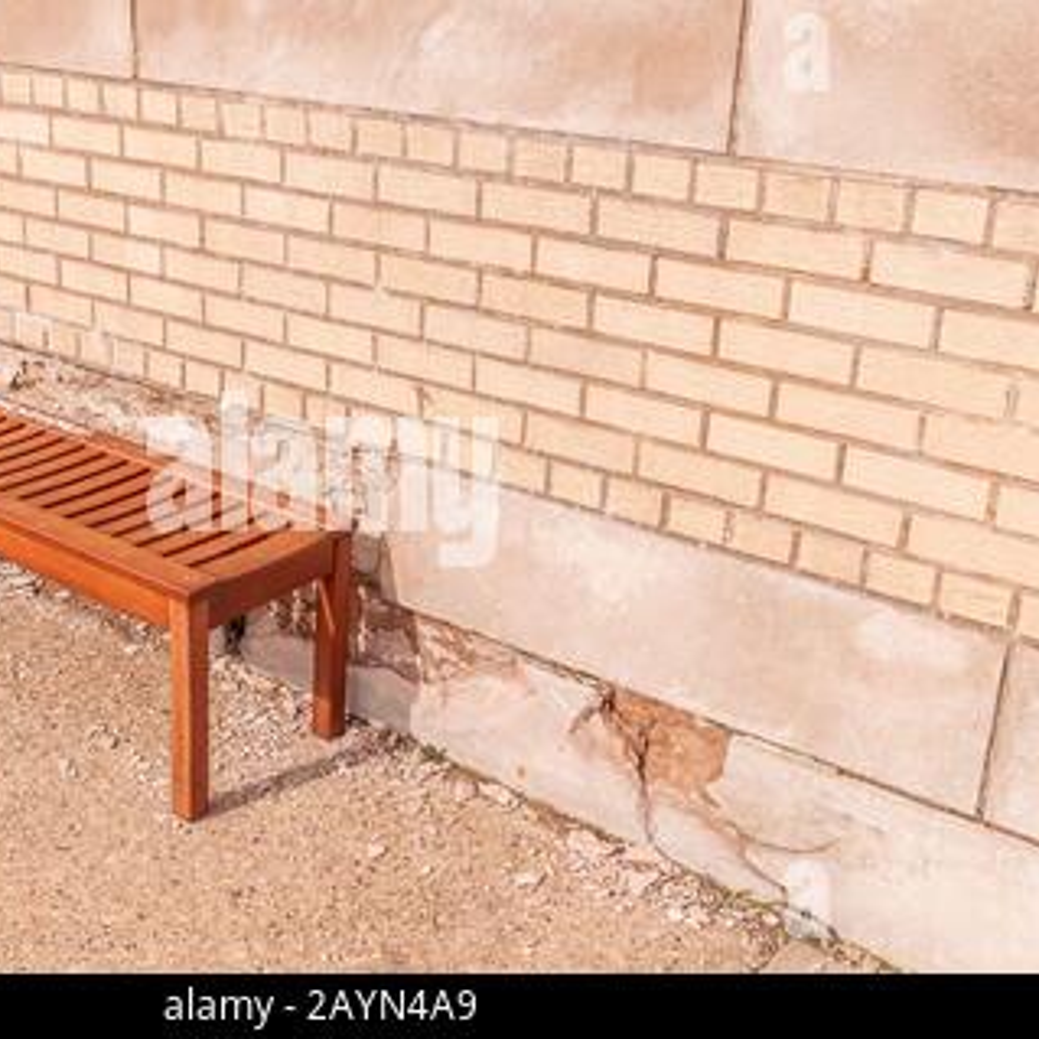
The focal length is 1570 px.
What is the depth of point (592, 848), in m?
3.326
